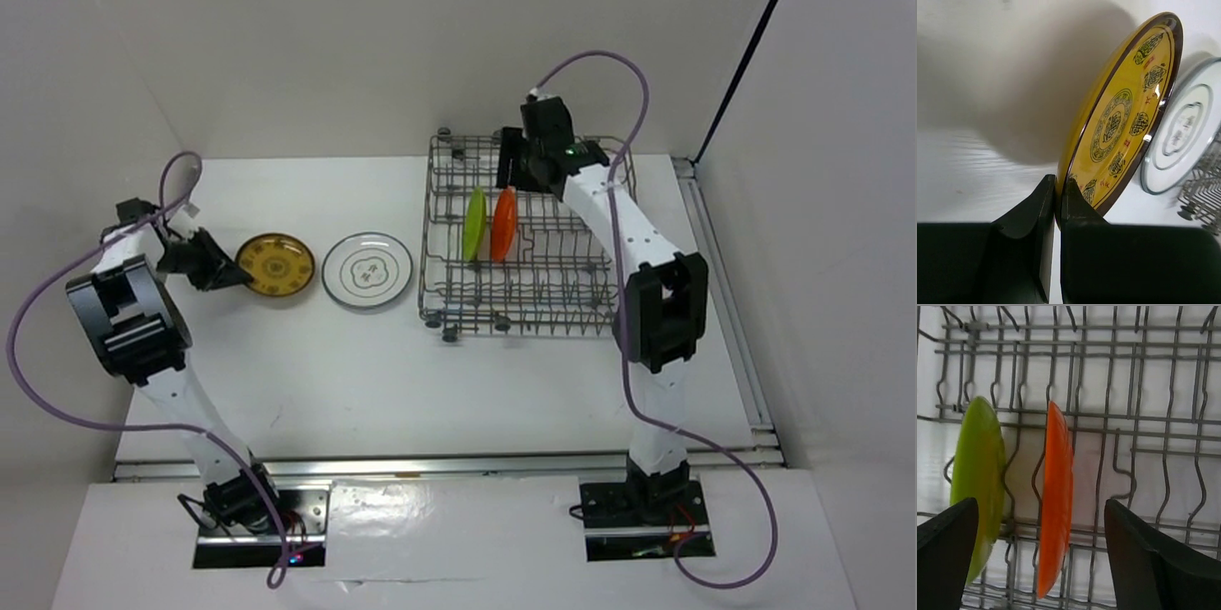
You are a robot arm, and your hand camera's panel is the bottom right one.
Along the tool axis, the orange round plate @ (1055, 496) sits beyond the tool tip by 2.8cm.
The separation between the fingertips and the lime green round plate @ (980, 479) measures 7.9cm.
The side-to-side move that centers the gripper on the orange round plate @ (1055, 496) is 0.7cm right.
